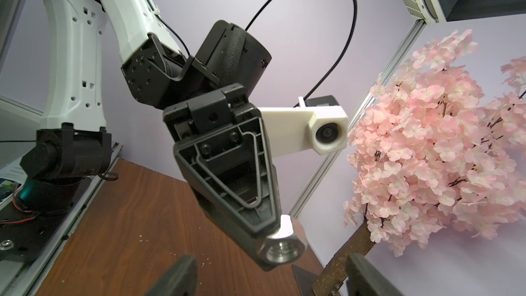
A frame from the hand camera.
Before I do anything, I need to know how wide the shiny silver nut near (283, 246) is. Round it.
3 centimetres

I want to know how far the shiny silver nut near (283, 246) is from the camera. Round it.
12 centimetres

